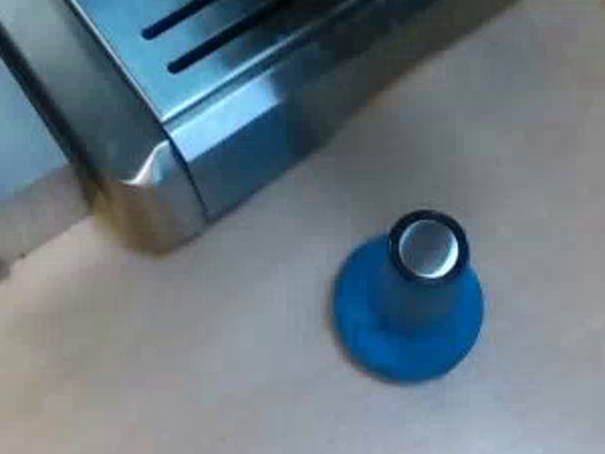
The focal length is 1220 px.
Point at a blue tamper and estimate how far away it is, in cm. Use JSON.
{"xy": [408, 291], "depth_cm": 36.4}
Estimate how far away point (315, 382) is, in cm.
41.2
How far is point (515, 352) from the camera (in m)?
0.417
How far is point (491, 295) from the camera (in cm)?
42.6
